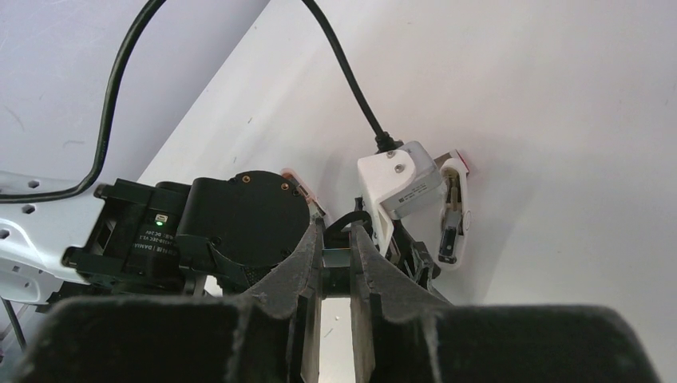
Q: What is the distance between the camera and the spot at [568, 130] (m)?
A: It's about 0.358 metres away.
Q: Give the depth of the spot at [267, 218] relative to the camera. [m]
A: 0.183 metres, roughly.
Q: Depth of the spot at [464, 215] from the viewer (m)?
A: Roughly 0.352 metres.
